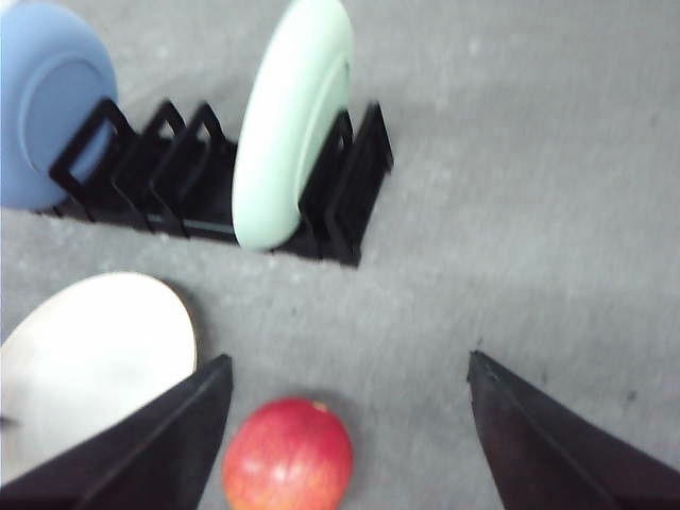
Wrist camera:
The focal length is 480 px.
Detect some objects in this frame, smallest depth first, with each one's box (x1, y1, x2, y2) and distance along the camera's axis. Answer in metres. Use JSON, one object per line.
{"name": "red apple", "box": [222, 398, 353, 510], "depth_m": 0.276}
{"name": "white plate", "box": [233, 0, 353, 250], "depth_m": 0.288}
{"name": "blue bowl", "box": [0, 2, 117, 210], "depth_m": 0.422}
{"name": "white plate", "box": [0, 273, 197, 482], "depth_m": 0.432}

